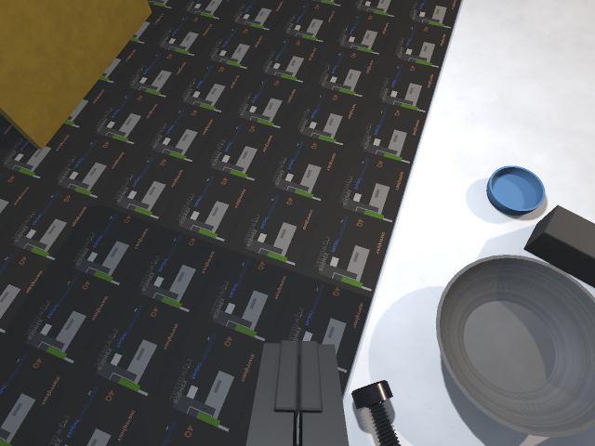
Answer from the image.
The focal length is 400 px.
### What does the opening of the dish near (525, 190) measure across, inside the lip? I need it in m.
0.048 m

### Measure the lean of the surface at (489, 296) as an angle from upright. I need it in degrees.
57 deg

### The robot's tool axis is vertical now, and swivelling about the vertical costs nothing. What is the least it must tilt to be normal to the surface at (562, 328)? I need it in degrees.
39 deg

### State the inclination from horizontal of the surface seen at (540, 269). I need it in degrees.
60 deg

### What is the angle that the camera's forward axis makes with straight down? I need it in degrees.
27 deg

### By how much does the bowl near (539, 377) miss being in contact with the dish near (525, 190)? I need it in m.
0.061 m

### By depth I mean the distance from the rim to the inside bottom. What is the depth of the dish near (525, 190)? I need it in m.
0.011 m

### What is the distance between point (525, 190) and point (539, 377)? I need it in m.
0.180 m

